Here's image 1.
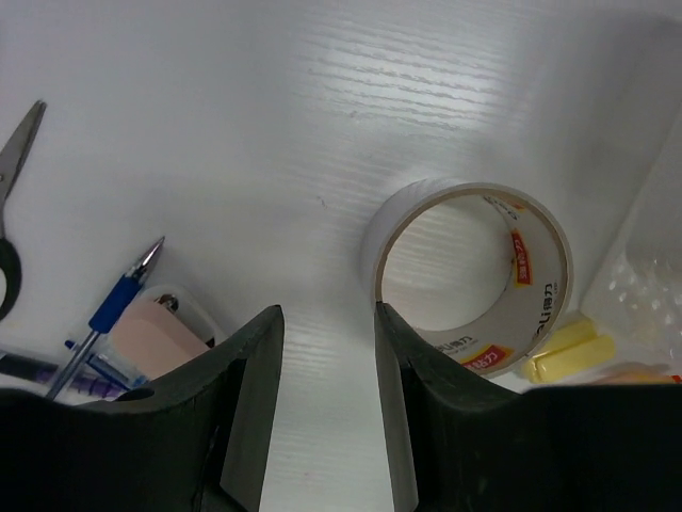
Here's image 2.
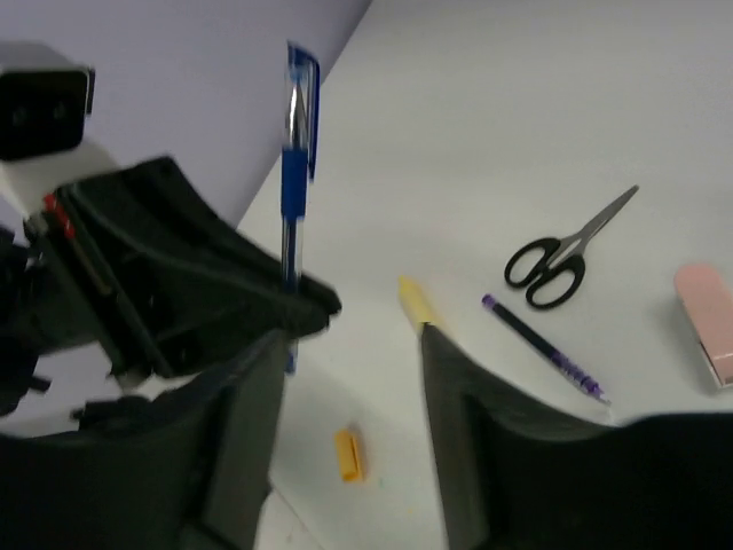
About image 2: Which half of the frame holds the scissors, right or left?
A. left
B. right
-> B. right
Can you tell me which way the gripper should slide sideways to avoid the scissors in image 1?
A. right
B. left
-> A. right
